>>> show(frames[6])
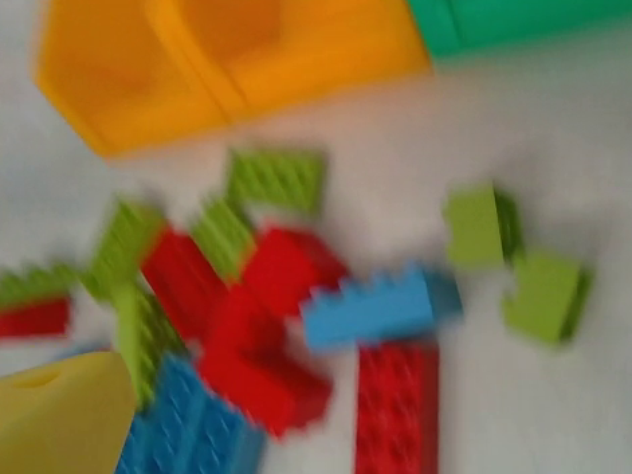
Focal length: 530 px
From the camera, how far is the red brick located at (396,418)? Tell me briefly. Looks like 21.5 centimeters.
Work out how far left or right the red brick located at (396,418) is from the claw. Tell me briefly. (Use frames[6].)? Close to 0.4 centimeters right.
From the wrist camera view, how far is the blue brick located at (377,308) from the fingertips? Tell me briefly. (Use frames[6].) Roughly 12.6 centimeters.
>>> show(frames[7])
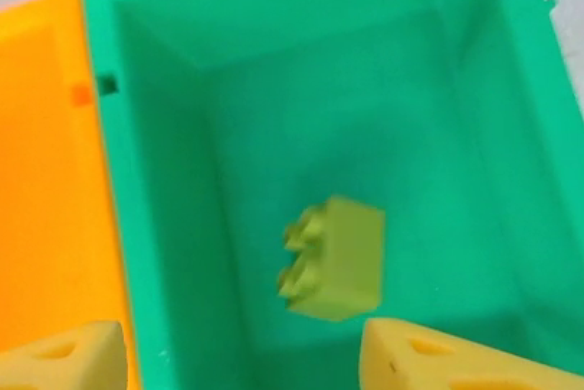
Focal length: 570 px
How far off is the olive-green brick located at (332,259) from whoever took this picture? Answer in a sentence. The depth is 17.2 centimeters.
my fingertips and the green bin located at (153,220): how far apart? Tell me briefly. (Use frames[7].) Around 6.7 centimeters to the green bin located at (153,220).
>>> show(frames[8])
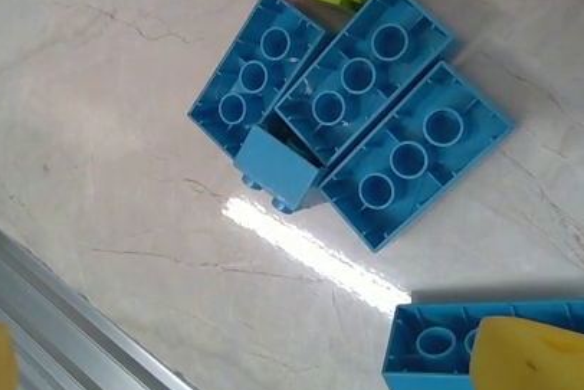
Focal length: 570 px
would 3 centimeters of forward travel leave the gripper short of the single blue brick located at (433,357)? yep
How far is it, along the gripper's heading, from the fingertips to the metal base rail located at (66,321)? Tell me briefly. Looks like 17.3 centimeters.
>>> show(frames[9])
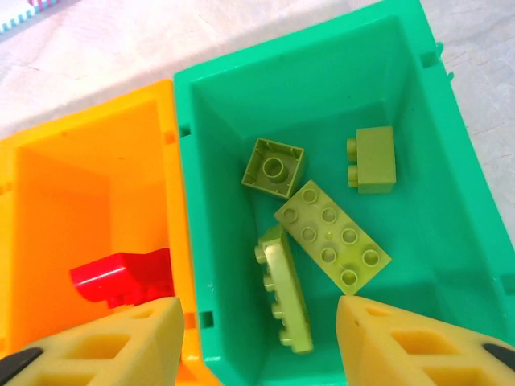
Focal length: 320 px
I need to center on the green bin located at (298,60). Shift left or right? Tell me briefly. From what I can see, right.
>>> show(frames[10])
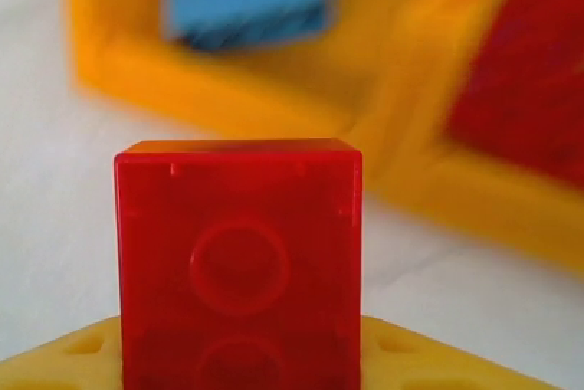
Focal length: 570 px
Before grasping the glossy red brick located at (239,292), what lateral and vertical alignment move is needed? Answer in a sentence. I'd say 0.1 centimeters left and 2.7 centimeters up.
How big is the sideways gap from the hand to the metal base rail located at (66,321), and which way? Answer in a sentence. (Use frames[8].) My estimate is 9.7 centimeters left.
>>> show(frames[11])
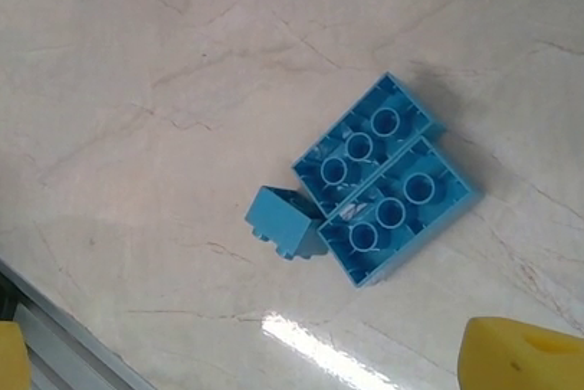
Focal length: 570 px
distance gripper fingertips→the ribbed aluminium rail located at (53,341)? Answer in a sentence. The gap is 34.1 centimeters.
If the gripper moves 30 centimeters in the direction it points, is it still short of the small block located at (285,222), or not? nope
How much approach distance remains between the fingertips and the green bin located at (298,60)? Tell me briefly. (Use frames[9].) Around 9.8 centimeters to go.
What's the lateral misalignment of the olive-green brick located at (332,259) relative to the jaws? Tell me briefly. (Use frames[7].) Approximately 2.9 centimeters right.
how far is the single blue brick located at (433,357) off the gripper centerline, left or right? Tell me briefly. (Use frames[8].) Approximately 6.4 centimeters right.
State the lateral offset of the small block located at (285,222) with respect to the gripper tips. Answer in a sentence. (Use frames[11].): I'd say 2.2 centimeters right.
